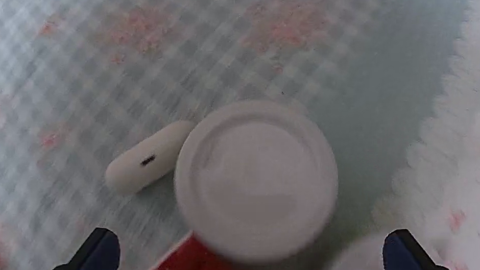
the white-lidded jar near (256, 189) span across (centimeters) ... 7
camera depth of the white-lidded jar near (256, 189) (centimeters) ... 12
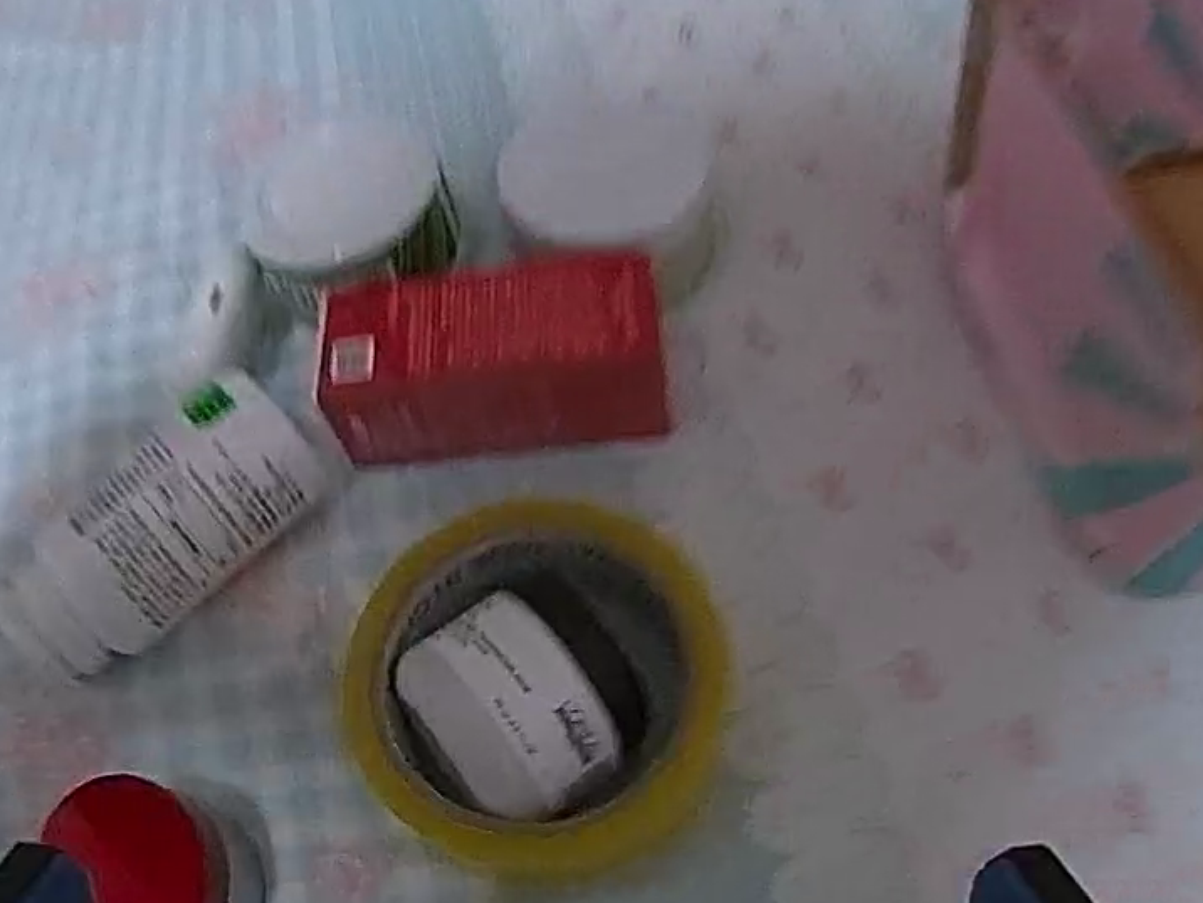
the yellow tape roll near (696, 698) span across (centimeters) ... 9
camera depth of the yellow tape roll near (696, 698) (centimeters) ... 24
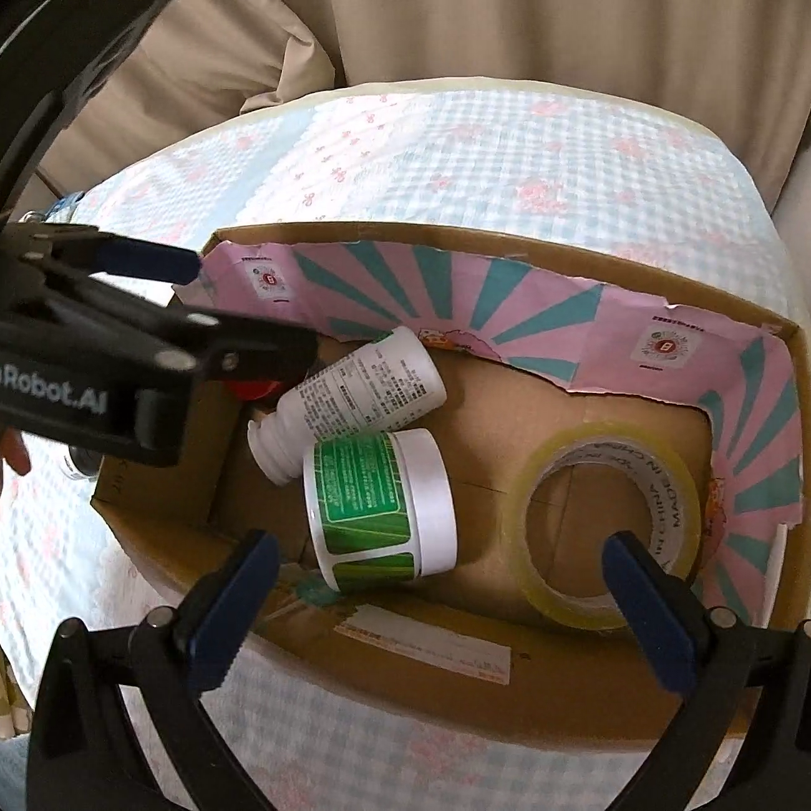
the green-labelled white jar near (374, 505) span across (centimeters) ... 5
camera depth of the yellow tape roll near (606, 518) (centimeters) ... 18
